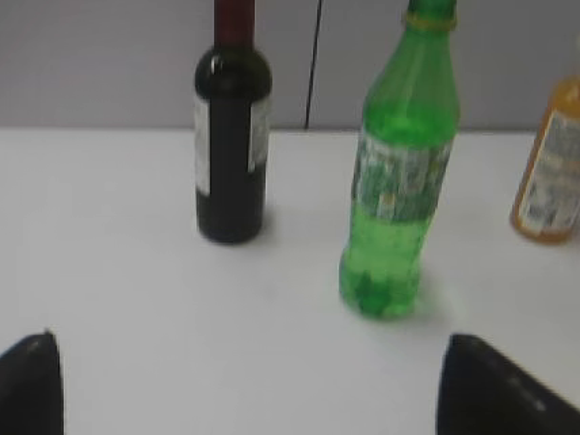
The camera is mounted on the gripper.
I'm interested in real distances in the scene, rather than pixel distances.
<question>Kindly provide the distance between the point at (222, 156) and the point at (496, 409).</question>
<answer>about 42.2cm</answer>
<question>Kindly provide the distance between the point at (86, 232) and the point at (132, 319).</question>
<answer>about 10.5cm</answer>
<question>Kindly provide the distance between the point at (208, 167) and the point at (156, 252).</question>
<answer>about 8.2cm</answer>
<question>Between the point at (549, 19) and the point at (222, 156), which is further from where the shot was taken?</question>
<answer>the point at (549, 19)</answer>
